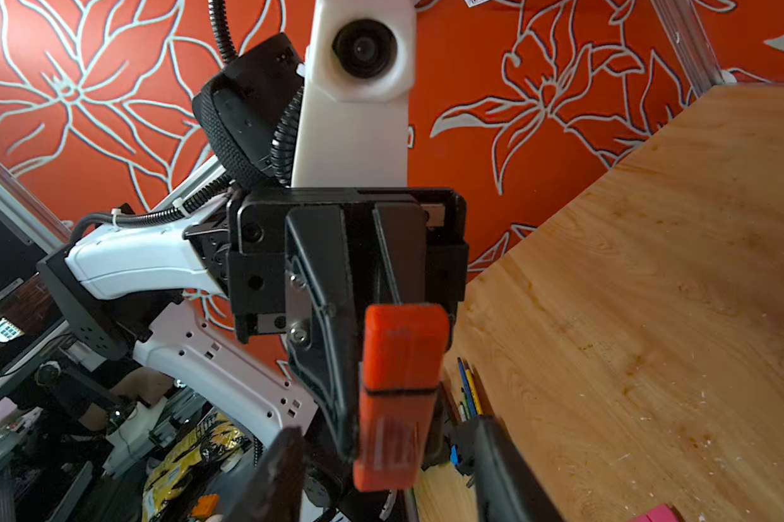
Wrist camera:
### What forward distance along the approach axis separates the fingertips from the orange usb drive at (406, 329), in inches?
1.1 inches.

